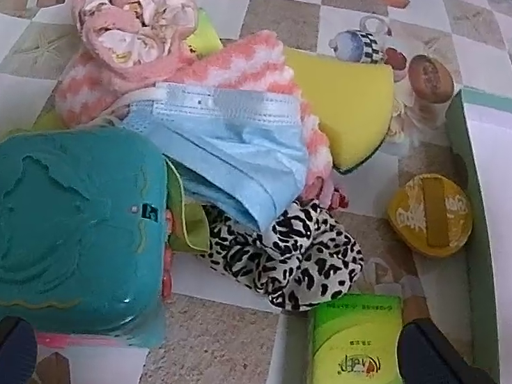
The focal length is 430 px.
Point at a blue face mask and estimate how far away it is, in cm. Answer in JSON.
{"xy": [237, 146], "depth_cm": 19.0}
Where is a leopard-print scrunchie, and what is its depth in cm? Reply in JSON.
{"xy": [286, 257], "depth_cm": 19.3}
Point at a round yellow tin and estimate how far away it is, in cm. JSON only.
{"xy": [432, 212], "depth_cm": 22.0}
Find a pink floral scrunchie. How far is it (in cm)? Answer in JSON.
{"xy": [133, 20], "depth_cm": 22.6}
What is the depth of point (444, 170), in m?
0.255
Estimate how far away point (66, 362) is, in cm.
20.1
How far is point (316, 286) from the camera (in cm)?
19.2
